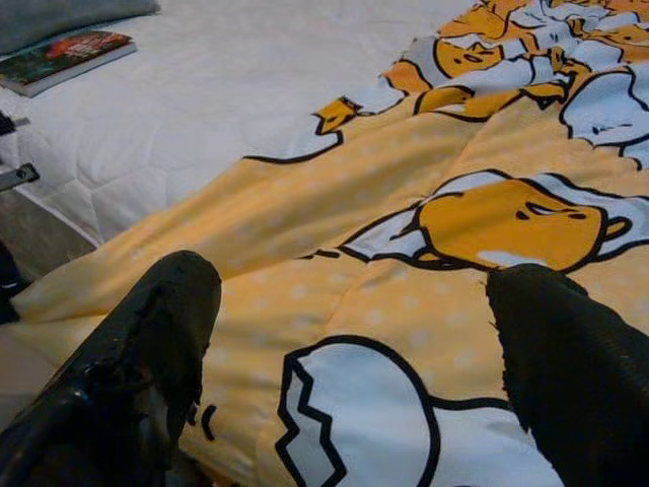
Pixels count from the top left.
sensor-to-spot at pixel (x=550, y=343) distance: 3 inches
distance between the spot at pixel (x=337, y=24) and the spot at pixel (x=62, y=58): 19 inches
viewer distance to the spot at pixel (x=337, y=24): 30 inches
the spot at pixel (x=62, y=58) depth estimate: 27 inches
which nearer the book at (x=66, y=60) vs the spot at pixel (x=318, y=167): the spot at pixel (x=318, y=167)
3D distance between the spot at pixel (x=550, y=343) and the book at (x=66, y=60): 32 inches
